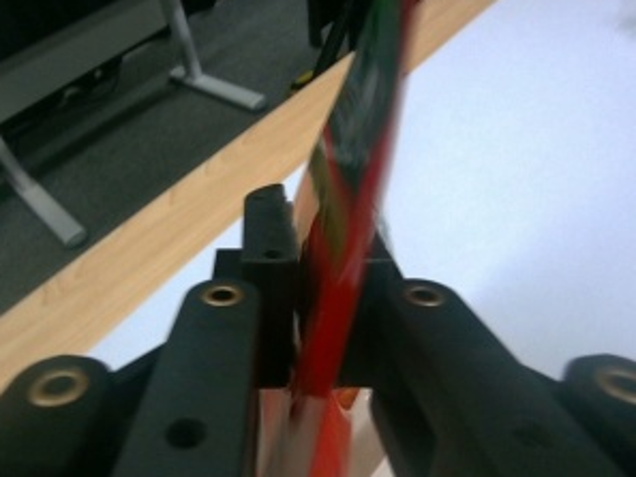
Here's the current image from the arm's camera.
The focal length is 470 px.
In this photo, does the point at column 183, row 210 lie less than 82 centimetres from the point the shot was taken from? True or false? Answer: true
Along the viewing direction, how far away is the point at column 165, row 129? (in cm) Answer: 162.4 centimetres
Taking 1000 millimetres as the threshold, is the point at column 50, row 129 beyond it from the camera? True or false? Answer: true
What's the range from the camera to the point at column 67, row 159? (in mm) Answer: 1557 millimetres
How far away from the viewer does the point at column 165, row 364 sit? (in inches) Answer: 2.4 inches
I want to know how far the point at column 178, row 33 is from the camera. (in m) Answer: 1.691 metres
